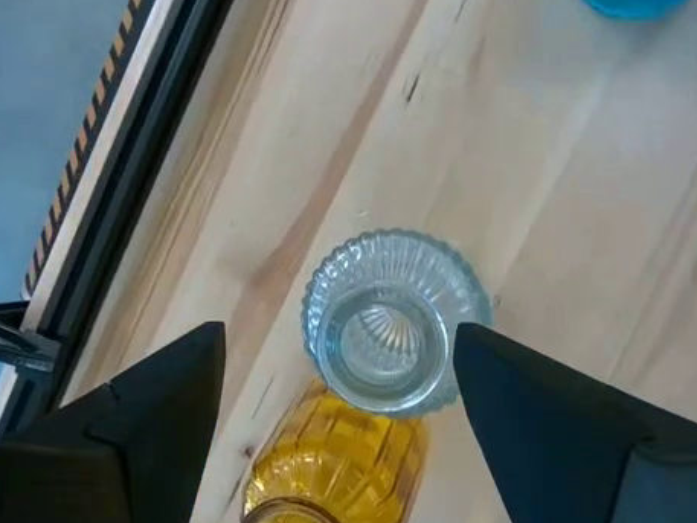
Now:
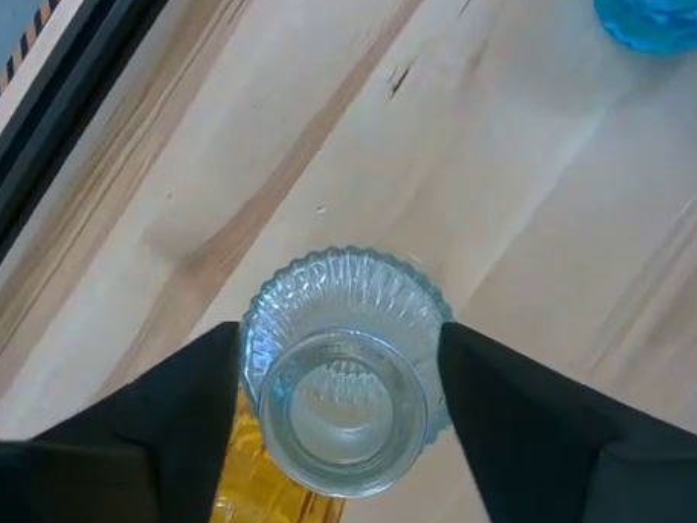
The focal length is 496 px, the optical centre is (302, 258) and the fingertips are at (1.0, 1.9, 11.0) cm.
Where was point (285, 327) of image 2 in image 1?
[334, 296]
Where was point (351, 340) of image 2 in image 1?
[386, 289]
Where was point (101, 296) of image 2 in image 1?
[186, 320]
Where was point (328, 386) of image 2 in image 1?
[370, 326]
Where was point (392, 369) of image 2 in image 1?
[422, 317]
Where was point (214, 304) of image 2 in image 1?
[281, 311]
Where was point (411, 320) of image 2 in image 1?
[441, 286]
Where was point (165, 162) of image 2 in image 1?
[223, 196]
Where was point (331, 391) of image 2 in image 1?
[373, 330]
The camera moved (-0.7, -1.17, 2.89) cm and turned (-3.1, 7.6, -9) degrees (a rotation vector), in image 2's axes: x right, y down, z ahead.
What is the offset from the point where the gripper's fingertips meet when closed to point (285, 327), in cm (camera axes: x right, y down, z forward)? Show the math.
Same point in image 1: (334, 296)
Lens distortion: small
Corrected for the turn = (334, 296) rotated by (3.1, -7.6, 9) degrees = (264, 269)
Parallax in y = 269 − 327 = -58 px
Pixels from centre = 269 − 258 = 11 px
Depth = (focal length × move down − pixels from centre × move ahead) / parallax = (496 × (-1.17) − 11 × 2.89) / (-58) = (-580.32 − 31.79) / (-58) = -612.11 / (-58) = 10.6 cm
Right of the camera = (x − centre x) × depth / focal length = (285 − 302) × 10.6 / 496 = -0.4 cm
Down from the camera = (y − centre y) × depth / focal length = (327 − 258) × 10.6 / 496 = 1.5 cm
Offset = (right, down, depth) − fingertips = (-0.4, 1.5, 10.6) − (1.0, 1.9, 11.0) = (-1.4, -0.4, -0.4) cm
Is that point where the fingertips would close? yes
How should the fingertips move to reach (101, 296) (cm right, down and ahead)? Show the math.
Same point in image 1: (186, 320)
Lens distortion: small
Corrected for the turn = (186, 320) rotated by (3.1, -7.6, 9) degrees = (108, 270)
Parallax in y = 270 − 296 = -26 px
Pixels from centre = 270 − 258 = 12 px
Depth = (focal length × move down − pixels from centre × move ahead) / parallax = (496 × (-1.17) − 12 × 2.89) / (-26) = (-580.32 − 34.68) / (-26) = -615 / (-26) = 23.7 cm
Right of the camera = (x − centre x) × depth / focal length = (101 − 302) × 23.7 / 496 = -9.6 cm
Down from the camera = (y − centre y) × depth / focal length = (296 − 258) × 23.7 / 496 = 1.8 cm
Offset = (right, down, depth) − fingertips = (-9.6, 1.8, 23.7) − (1.0, 1.9, 11.0) = (-10.6, -0.1, 12.7) cm
Is that point where the fingertips would close? no
